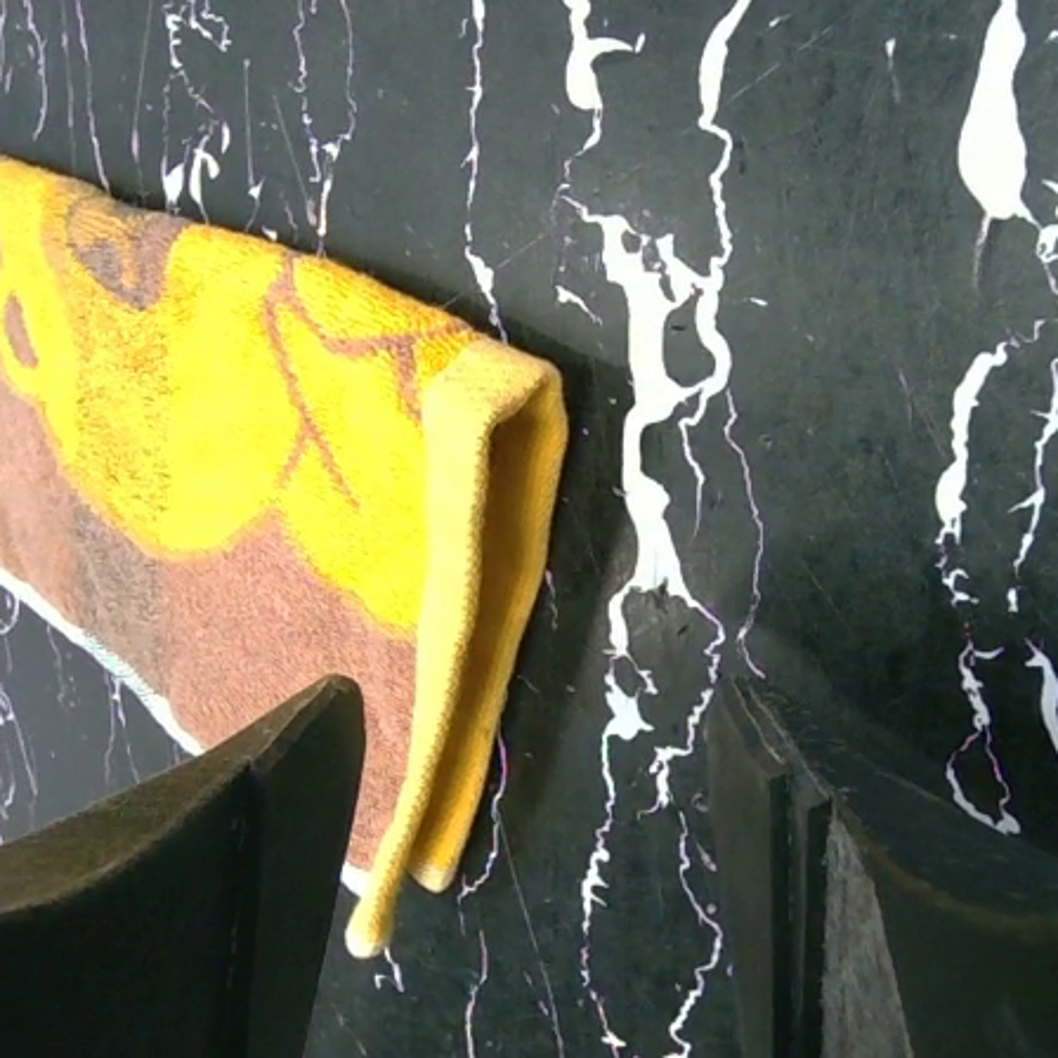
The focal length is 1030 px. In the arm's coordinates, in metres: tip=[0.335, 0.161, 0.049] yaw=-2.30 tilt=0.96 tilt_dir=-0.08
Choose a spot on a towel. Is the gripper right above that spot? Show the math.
Towel: pixel (201, 438)
Spot straight below the gripper: (671, 651)
Error right in the image ≈ -0.127 m
Error up in the image ≈ 0.034 m
Image right, in the arm's axes = (cos(yaw), sin(yaw)) = (cos(-2.30), sin(-2.30)) = (-0.666, -0.746)
Image up, in the arm's axes = (-sin(yaw), cos(yaw)) = (0.746, -0.666)
Move = error right × image right + error up × image up = -0.127 × (-0.666, -0.746) + 0.034 × (0.746, -0.666) = (0.110, 0.072) m
New position = tip + move = (0.335, 0.161) + (0.110, 0.072) = (0.445, 0.233) m
Length of the move = √(0.110² + 0.072²) = 0.131 m
Lined up (within 0.02 m)? 0.131 ≥ 0.02, so no
